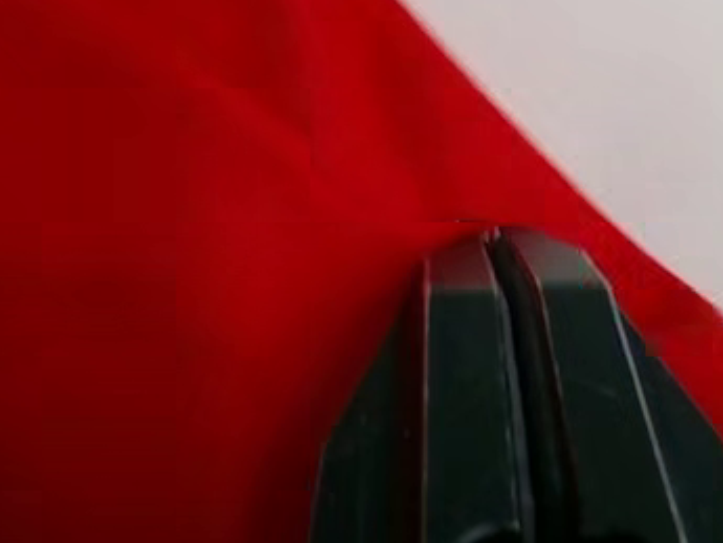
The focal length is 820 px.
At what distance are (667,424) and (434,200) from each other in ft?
0.16

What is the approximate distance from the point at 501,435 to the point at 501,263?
2.2 cm

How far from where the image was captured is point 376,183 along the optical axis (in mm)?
102

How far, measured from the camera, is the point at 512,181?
106mm

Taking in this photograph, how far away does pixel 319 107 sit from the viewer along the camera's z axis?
0.10 m

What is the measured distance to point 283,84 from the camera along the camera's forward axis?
0.10 metres

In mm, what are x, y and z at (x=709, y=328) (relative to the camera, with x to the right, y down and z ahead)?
(48, 8, 111)

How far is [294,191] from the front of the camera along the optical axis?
9.7cm

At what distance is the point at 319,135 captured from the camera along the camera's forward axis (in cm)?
10.0

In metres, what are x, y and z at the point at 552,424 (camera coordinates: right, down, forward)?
(0.014, 0.011, 0.061)

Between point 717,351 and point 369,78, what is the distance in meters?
0.06

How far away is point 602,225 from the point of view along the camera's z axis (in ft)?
0.36

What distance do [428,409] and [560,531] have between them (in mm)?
13

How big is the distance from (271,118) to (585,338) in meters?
0.05

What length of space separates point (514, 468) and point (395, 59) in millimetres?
65

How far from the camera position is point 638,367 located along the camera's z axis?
0.212ft

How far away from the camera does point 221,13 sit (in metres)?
0.10

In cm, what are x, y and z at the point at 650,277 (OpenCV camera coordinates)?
(4.0, 0.1, 11.2)
